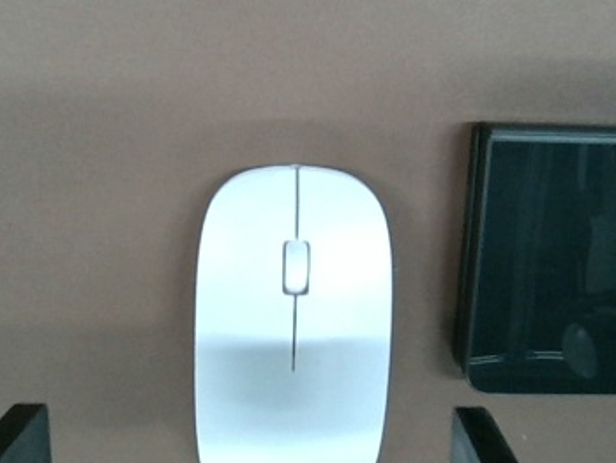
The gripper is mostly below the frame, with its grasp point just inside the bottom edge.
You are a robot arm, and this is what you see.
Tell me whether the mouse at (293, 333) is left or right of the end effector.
right
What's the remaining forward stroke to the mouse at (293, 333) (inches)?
1.3
